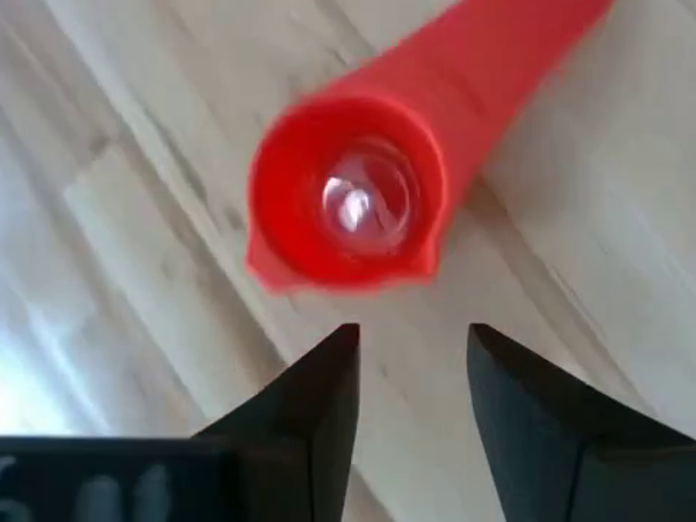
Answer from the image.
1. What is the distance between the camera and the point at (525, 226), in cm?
15.3 centimeters.
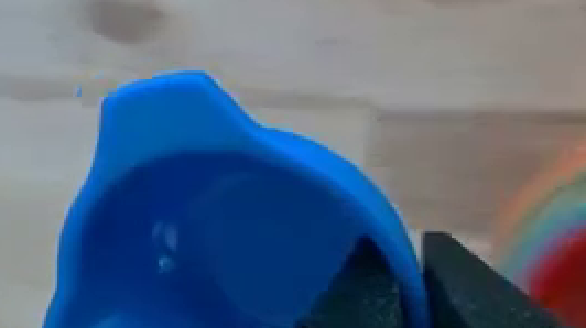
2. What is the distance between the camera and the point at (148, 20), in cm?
27.3 centimeters.
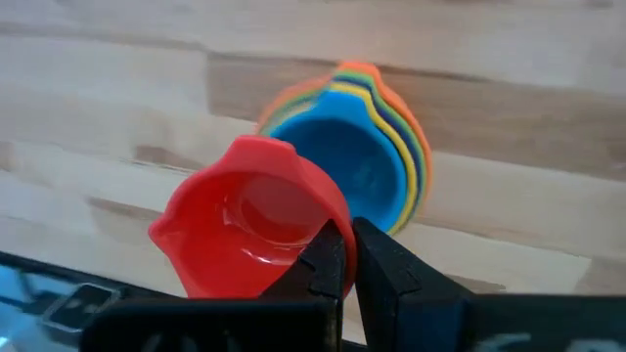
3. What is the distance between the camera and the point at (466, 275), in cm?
22.2 centimeters.
